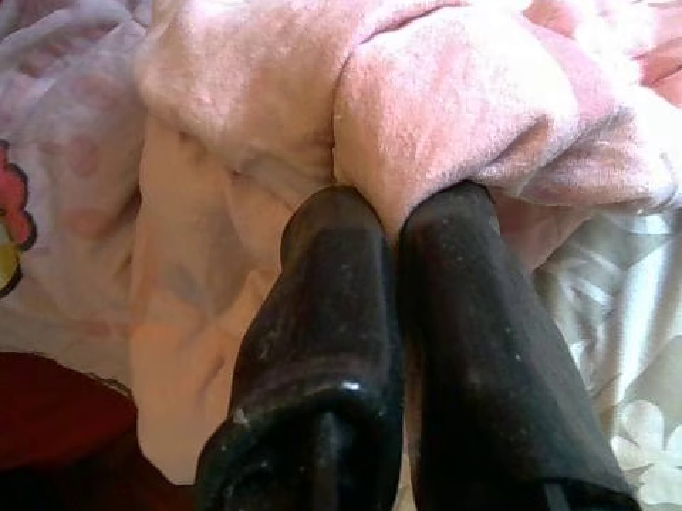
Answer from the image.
Distance of point column 110, row 68 from the lens?
[A] 28 centimeters
[B] 17 centimeters
[C] 10 centimeters
A

How far would I have to move to get from point column 547, row 273 to point column 402, row 185 in a straight line?
[A] 47 centimeters
[B] 29 centimeters
[C] 17 centimeters
[D] 77 centimeters
C

What is the distance between the camera and point column 600, row 172?
[A] 10 centimeters
[B] 6 centimeters
A

What depth would a depth sensor at the camera report for point column 402, row 185?
[A] 3 centimeters
[B] 7 centimeters
[C] 2 centimeters
B

Compared with point column 324, row 108, is point column 605, row 246 farther from the camera?
[A] No
[B] Yes
B

